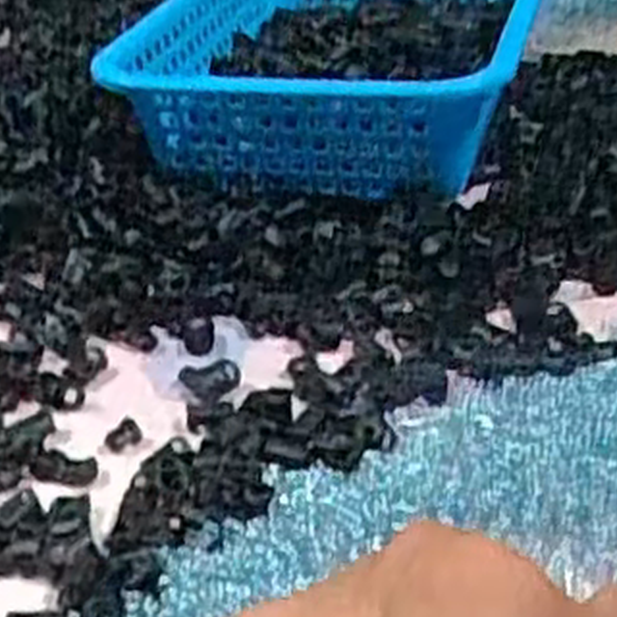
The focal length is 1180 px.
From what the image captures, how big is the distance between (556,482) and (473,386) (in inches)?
2.89

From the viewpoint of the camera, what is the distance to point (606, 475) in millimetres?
417

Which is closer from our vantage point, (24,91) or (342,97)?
(342,97)

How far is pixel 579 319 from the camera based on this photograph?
51.6cm

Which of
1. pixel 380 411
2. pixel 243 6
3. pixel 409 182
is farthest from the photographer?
pixel 243 6

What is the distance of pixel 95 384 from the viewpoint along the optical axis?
1.695 feet

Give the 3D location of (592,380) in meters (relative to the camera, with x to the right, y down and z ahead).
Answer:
(0.113, 0.029, 0.463)

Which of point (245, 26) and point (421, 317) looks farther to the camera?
point (245, 26)

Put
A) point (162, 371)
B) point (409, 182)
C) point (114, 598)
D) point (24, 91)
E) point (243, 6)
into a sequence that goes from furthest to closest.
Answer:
point (243, 6) → point (24, 91) → point (409, 182) → point (162, 371) → point (114, 598)

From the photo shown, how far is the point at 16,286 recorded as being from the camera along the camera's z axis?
1.915ft

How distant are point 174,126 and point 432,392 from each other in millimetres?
219

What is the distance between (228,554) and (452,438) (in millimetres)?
99

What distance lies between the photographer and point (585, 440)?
0.43 meters

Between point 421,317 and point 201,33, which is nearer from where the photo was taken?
point 421,317

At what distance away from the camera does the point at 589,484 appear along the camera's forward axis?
16.27 inches

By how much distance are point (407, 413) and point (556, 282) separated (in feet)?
0.39

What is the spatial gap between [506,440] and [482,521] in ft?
0.13

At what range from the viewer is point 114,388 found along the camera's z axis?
0.52 metres

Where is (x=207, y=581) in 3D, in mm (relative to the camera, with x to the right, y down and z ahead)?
(-33, 90, 393)

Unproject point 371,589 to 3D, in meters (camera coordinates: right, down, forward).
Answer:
(0.012, 0.053, 0.223)

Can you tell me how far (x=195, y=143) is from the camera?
0.62 meters

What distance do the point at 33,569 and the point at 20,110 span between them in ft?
1.03

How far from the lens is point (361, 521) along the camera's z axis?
0.41 meters
